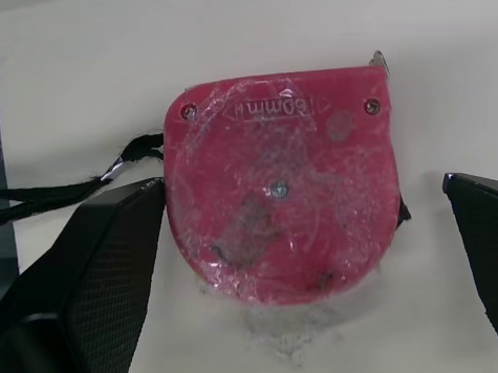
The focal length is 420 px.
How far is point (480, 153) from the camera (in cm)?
11.2
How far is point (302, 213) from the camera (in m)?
0.09
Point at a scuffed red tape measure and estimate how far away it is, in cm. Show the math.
Pixel: (281, 169)
Endpoints: (167, 200), (396, 177)
Apparent size = sqrt((396 - 167)**2 + (200 - 177)**2) = 230 px
Actual size ~ 5.4 cm
Depth = focal length * actual size / apparent size = 420 * 5.4 / 230 = 9.9 cm
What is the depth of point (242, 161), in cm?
9.6
